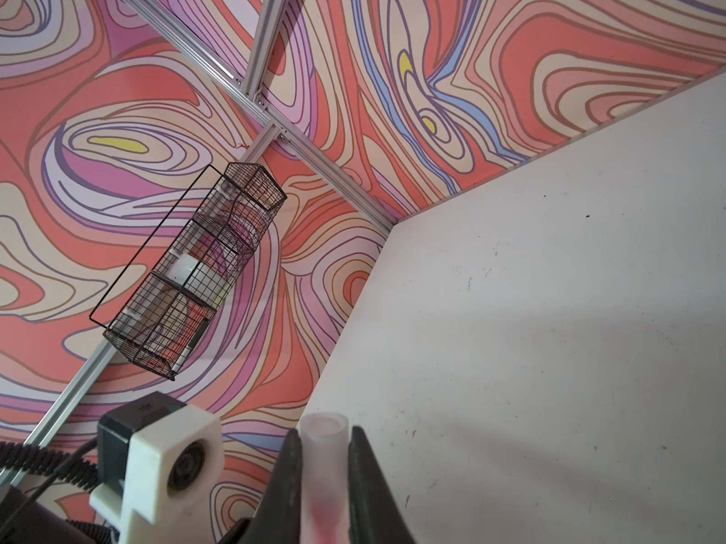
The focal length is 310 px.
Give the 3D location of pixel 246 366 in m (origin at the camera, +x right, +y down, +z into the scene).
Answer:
(-0.251, 0.188, 0.624)

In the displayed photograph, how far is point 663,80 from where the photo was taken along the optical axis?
40.9 cm

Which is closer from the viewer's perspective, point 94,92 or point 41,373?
point 41,373

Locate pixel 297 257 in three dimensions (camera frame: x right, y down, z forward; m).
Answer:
(-0.160, -0.033, 0.716)

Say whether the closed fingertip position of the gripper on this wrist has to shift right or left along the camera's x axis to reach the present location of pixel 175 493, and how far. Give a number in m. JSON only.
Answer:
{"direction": "left", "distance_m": 0.066}

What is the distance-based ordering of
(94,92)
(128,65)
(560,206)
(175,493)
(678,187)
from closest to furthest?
(175,493) < (678,187) < (560,206) < (94,92) < (128,65)

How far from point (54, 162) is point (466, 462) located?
30.36 inches

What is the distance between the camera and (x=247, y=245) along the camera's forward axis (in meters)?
0.573

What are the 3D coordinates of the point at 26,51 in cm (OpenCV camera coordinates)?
(-61.8, -37.9, 48.0)

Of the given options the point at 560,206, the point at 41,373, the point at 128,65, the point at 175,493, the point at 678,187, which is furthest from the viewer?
the point at 128,65

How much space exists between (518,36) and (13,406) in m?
0.907

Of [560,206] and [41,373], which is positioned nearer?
[560,206]

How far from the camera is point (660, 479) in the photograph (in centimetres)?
21.7

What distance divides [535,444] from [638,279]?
16.0cm

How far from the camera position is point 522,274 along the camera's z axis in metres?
0.393

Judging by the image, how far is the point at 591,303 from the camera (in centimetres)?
31.3

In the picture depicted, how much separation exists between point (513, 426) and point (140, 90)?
0.813 m

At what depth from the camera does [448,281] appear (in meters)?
0.495

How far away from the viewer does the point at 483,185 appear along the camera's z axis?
1.890ft

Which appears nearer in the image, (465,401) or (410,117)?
(465,401)

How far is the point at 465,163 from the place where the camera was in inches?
24.11

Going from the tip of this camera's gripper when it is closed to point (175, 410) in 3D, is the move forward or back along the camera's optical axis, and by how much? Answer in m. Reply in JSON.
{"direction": "forward", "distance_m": 0.039}

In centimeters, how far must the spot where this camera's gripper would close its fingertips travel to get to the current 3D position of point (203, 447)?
7.4

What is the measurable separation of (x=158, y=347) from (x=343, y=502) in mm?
565

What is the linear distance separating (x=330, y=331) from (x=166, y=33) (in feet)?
2.332

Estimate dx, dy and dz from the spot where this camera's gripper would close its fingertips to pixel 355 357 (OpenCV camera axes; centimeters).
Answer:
(-0.5, 9.8, 48.1)

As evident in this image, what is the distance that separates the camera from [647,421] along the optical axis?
23.7 centimetres
